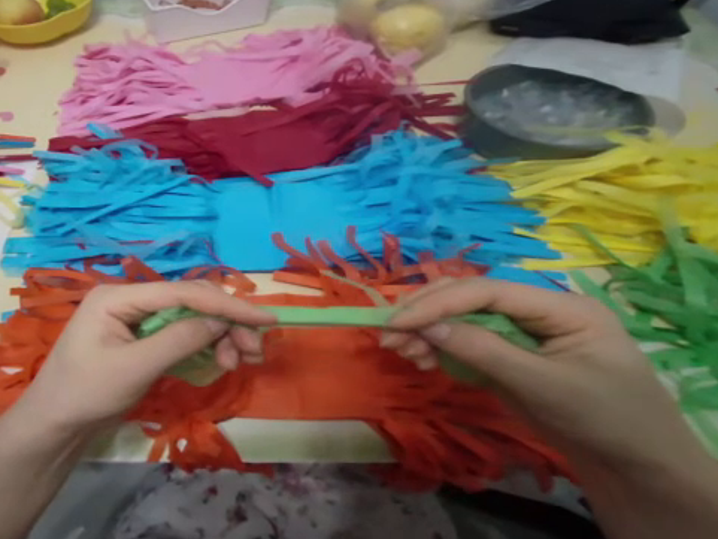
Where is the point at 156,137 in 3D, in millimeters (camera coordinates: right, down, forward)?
(-211, -192, 473)

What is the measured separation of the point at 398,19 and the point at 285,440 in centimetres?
58.9

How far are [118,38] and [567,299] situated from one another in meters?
0.667

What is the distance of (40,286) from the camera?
347 millimetres

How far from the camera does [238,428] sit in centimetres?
36.7

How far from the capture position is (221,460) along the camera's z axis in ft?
1.135

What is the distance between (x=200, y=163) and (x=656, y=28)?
2.147 feet

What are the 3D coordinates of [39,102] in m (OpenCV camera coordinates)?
(-0.413, -0.298, 0.516)

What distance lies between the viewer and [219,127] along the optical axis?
49.9 centimetres

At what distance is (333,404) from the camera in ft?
1.251

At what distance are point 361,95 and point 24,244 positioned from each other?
40.4cm

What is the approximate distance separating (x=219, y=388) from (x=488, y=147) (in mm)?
414

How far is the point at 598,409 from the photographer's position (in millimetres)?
239

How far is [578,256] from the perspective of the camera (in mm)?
528

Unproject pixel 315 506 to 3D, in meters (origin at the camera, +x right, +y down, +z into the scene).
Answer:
(-0.048, 0.285, 0.502)

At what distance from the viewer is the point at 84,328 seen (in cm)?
19.6

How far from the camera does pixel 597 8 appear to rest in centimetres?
72.8
